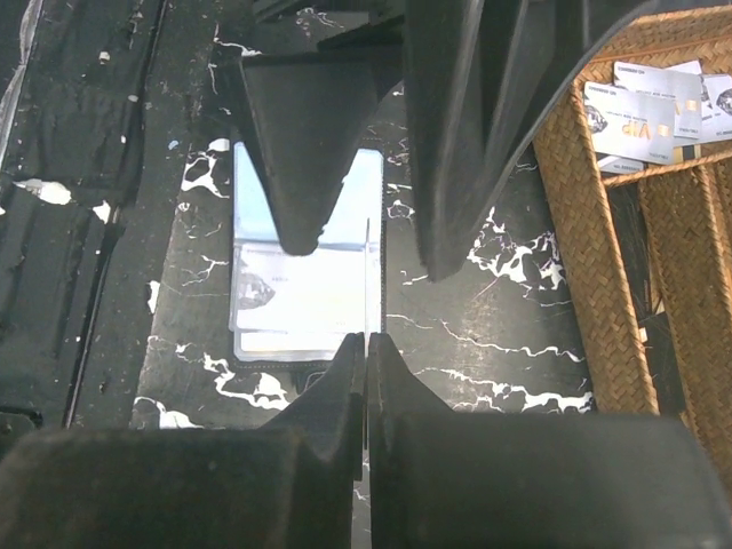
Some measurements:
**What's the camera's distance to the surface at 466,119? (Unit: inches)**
5.1

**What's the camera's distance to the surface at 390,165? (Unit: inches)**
13.7

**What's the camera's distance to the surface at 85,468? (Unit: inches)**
1.4

